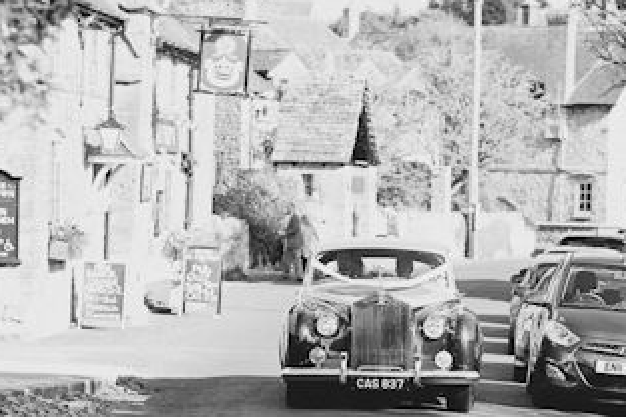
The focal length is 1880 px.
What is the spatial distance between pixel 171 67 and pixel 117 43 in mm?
10043

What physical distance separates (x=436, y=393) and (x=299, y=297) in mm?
1897

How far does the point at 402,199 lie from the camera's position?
259 feet

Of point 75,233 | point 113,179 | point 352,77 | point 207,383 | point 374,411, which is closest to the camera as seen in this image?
point 374,411

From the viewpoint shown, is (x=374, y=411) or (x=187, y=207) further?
(x=187, y=207)

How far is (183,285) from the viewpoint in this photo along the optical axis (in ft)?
117

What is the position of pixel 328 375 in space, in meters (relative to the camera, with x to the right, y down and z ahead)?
(0.15, 1.69, 18.86)

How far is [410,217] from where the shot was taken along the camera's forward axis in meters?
67.5

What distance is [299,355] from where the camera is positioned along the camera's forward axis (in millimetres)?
18951

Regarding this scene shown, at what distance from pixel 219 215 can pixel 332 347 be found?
3518 centimetres

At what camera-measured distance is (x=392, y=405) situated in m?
20.1

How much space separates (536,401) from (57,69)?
1427cm

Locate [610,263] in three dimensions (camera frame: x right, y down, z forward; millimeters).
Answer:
(3426, 634, 21453)

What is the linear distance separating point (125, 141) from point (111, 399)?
58.0 feet

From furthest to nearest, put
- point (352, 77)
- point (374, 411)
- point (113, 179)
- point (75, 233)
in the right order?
point (352, 77)
point (113, 179)
point (75, 233)
point (374, 411)

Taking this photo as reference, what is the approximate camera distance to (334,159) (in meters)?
58.6

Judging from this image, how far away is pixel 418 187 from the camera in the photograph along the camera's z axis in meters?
79.9

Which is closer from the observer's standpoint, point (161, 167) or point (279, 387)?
point (279, 387)

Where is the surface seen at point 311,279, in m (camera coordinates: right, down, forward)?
(-0.01, 0.77, 20.21)

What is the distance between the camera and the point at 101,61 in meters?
37.4

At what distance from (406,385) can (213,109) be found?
3873cm

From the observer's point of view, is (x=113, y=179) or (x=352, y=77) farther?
(x=352, y=77)

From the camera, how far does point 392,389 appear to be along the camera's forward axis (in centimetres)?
1918
